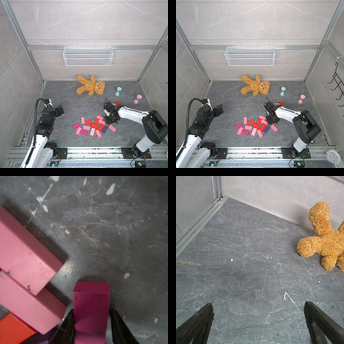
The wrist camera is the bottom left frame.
the flat magenta rectangular block at (91, 301) lateral displacement: Left 0.3 centimeters.
the flat magenta rectangular block at (91, 301) offset above or below gripper aim (wrist camera): Up 2.7 centimeters.
